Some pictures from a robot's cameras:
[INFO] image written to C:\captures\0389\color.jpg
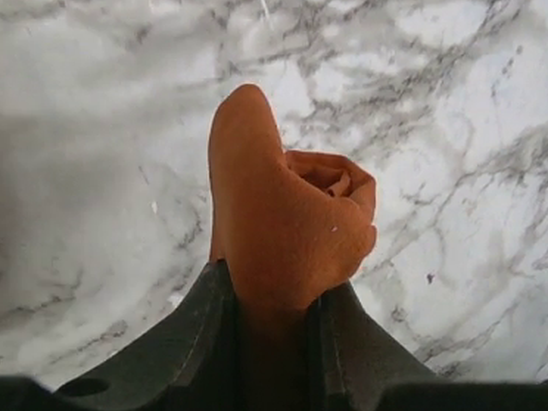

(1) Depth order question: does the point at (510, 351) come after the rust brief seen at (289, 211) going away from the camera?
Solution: Yes
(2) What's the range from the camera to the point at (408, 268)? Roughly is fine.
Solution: Around 34cm
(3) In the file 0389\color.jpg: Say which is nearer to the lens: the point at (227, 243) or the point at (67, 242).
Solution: The point at (227, 243)
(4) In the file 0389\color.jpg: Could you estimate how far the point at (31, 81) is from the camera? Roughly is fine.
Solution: Around 20cm
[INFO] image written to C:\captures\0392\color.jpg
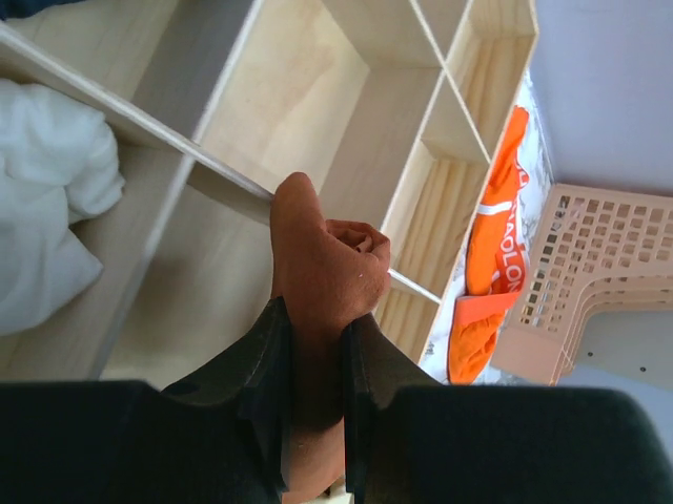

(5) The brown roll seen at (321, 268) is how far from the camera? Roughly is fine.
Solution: Around 12cm
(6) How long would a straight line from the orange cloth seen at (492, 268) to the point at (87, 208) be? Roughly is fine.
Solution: Around 44cm
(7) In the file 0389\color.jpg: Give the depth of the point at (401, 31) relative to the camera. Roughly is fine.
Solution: Around 30cm
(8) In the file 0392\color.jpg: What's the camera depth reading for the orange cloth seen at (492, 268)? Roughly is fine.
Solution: Around 48cm
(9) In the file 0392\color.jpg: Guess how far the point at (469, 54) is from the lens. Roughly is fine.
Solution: Around 33cm
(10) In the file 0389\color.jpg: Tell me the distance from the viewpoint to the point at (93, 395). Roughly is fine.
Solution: Around 7cm
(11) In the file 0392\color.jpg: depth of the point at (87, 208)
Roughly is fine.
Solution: Around 12cm
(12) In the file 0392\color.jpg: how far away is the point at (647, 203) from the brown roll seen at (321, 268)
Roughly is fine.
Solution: Around 68cm
